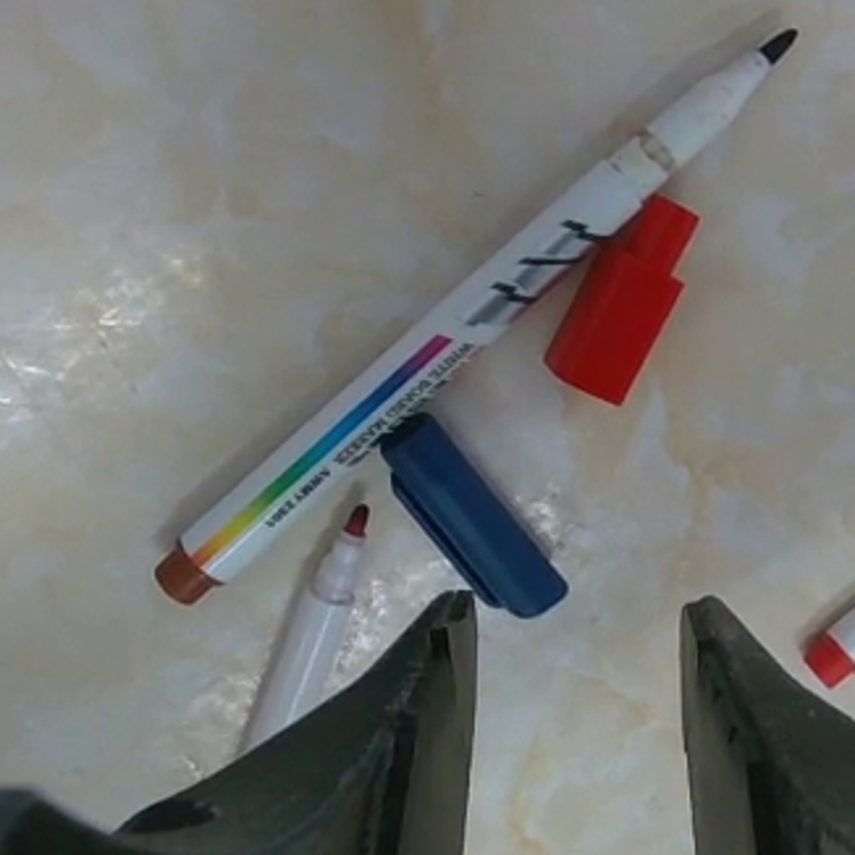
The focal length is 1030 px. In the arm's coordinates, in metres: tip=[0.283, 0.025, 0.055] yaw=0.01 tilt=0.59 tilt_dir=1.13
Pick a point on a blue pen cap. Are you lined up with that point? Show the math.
Blue pen cap: pixel (441, 491)
Going straight down, the gripper lands at: (529, 533)
Gap right in the picture ≈ -0.015 m
Gap up in the picture ≈ 0.009 m
Picture right, in the arm's axes = (cos(yaw), sin(yaw)) = (cos(0.01), sin(0.01)) = (1.000, 0.010)
Picture up, in the arm's axes = (-sin(yaw), cos(yaw)) = (-0.010, 1.000)
Move = gap right × picture right + gap up × picture up = -0.015 × (1.000, 0.010) + 0.009 × (-0.010, 1.000) = (-0.015, 0.009) m
Goal = tip + move = (0.283, 0.025) + (-0.015, 0.009) = (0.268, 0.034) m
Length of the move = √((-0.015)² + 0.009²) = 0.017 m
Lined up (within 0.02 m)? 0.017 < 0.02, so yes
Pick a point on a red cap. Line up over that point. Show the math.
Red cap: pixel (628, 295)
Going straight down, the gripper lands at: (529, 533)
Gap right in the picture ≈ 0.016 m
Gap up in the picture ≈ 0.042 m
Picture right, in the arm's axes = (cos(yaw), sin(yaw)) = (cos(0.01), sin(0.01)) = (1.000, 0.010)
Picture up, in the arm's axes = (-sin(yaw), cos(yaw)) = (-0.010, 1.000)
Move = gap right × picture right + gap up × picture up = 0.016 × (1.000, 0.010) + 0.042 × (-0.010, 1.000) = (0.016, 0.042) m
Goal = tip + move = (0.283, 0.025) + (0.016, 0.042) = (0.299, 0.067) m
Length of the move = √(0.016² + 0.042²) = 0.045 m
Lined up already (within 0.02 m)? 0.045 ≥ 0.02, so no
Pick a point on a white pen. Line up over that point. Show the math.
White pen: pixel (221, 544)
Going straight down, the gripper lands at: (529, 533)
Gap right in the picture ≈ -0.051 m
Gap up in the picture ≈ 0.005 m
Picture right, in the arm's axes = (cos(yaw), sin(yaw)) = (cos(0.01), sin(0.01)) = (1.000, 0.010)
Picture up, in the arm's axes = (-sin(yaw), cos(yaw)) = (-0.010, 1.000)
Move = gap right × picture right + gap up × picture up = -0.051 × (1.000, 0.010) + 0.005 × (-0.010, 1.000) = (-0.051, 0.004) m
Goal = tip + move = (0.283, 0.025) + (-0.051, 0.004) = (0.232, 0.029) m
Length of the move = √((-0.051)² + 0.004²) = 0.051 m
Lined up already (within 0.02 m)? 0.051 ≥ 0.02, so no
